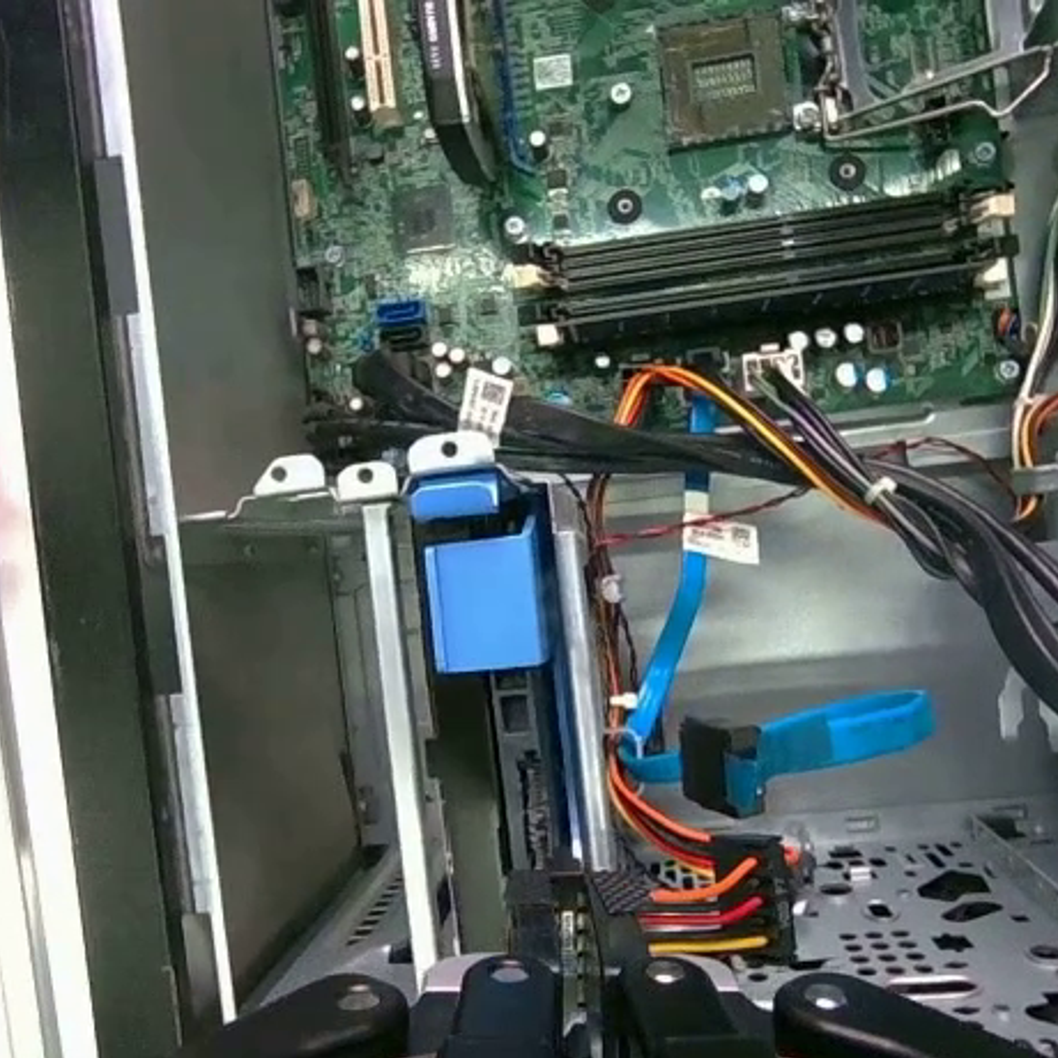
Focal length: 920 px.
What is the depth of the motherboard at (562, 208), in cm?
30.8
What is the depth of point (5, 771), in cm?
37.6
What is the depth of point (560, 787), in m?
0.192
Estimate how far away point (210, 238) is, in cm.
25.4
